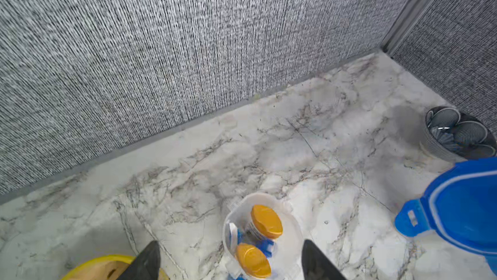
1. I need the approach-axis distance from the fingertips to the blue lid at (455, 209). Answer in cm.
roughly 11.5 centimeters
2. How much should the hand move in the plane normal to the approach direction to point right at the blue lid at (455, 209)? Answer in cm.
28.6 centimeters to the right / 9.3 centimeters down
